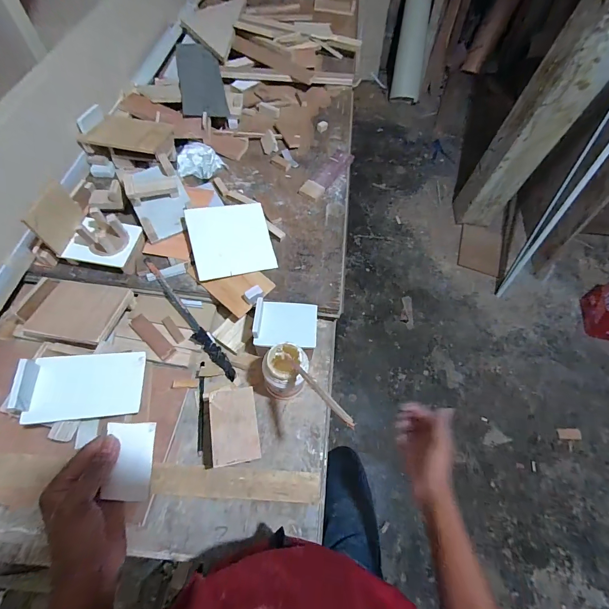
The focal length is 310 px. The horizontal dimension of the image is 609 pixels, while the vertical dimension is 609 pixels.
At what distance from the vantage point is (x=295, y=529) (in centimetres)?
51.6

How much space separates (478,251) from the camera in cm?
185.7

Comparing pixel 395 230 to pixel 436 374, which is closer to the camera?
pixel 436 374

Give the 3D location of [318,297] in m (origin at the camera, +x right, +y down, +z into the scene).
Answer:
(0.029, -0.015, 0.655)

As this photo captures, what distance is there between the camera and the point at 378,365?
4.965 ft

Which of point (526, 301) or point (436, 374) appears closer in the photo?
point (436, 374)

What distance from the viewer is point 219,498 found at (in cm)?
52.2

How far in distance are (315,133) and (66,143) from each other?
0.62m

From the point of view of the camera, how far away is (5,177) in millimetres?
587

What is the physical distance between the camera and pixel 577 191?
4.424 feet

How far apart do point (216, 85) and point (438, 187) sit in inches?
65.84

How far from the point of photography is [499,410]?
4.758 ft

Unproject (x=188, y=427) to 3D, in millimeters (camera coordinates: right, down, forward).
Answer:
(-212, 225, 576)

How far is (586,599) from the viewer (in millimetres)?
1138

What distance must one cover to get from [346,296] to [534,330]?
988mm

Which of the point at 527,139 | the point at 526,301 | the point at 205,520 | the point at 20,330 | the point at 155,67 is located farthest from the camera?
the point at 526,301

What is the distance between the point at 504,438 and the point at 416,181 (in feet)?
5.30

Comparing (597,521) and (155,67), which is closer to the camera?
(155,67)

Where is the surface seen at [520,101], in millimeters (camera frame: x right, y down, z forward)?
(1003, -942, 1458)

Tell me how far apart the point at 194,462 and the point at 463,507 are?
1.21 m

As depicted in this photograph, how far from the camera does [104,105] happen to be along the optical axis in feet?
2.57

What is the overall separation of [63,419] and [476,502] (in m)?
1.46

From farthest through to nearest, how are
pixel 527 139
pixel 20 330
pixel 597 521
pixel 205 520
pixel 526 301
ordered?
pixel 526 301, pixel 527 139, pixel 597 521, pixel 20 330, pixel 205 520
